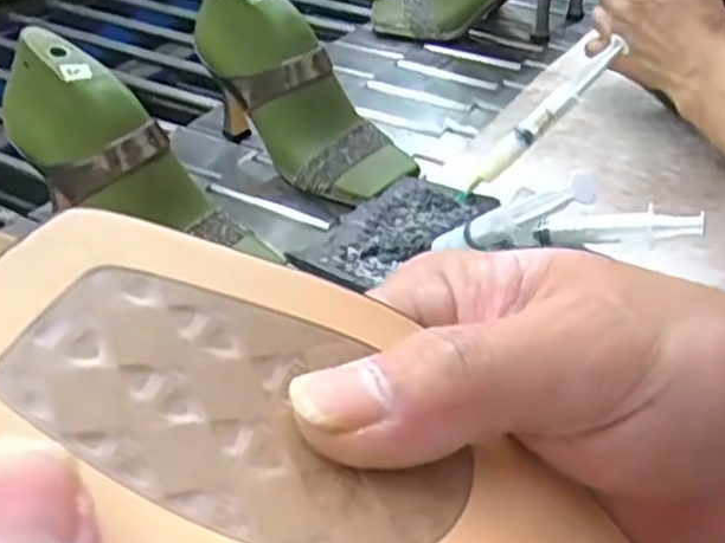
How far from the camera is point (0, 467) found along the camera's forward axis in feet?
0.386

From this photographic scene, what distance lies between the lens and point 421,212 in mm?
545

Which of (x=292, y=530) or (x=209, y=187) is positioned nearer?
(x=292, y=530)

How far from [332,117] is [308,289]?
0.544 m

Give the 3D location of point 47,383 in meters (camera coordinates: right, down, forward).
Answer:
(-0.051, 0.018, 0.142)

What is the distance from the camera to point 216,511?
0.140m

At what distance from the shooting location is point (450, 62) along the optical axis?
97.3 centimetres

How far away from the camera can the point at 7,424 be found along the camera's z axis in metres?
0.132

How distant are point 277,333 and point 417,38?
895 millimetres

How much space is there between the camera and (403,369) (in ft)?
0.525

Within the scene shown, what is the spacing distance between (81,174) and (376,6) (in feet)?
1.943

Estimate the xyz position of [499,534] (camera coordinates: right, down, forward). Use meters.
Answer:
(0.027, 0.051, 0.164)

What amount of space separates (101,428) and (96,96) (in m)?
0.475

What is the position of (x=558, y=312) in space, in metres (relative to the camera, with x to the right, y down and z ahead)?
(0.040, 0.009, 0.173)

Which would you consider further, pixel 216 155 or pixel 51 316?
pixel 216 155

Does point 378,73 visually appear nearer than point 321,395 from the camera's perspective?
No

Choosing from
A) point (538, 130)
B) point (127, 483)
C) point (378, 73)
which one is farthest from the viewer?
point (378, 73)

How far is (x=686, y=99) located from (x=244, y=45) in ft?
1.191

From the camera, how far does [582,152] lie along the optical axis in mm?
678

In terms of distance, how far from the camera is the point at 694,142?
0.691 metres

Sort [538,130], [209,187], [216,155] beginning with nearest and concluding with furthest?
[538,130] → [209,187] → [216,155]

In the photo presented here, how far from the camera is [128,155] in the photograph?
0.592 meters

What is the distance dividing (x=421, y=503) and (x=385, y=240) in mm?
363
